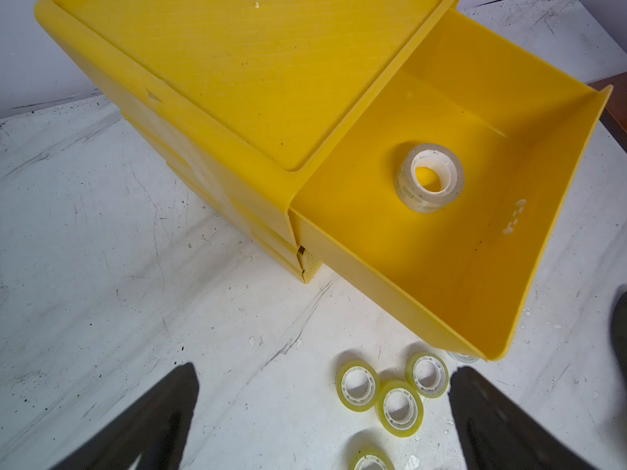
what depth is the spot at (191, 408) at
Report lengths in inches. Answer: Around 3.7 in.
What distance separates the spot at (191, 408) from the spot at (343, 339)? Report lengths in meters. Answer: Around 0.241 m.
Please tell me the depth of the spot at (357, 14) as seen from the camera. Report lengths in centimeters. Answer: Around 16.7 cm.
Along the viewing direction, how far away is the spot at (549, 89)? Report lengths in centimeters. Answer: Around 17.6 cm.
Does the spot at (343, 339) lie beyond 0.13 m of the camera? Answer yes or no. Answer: Yes.
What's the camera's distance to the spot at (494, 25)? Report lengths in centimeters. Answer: Around 47.7 cm.
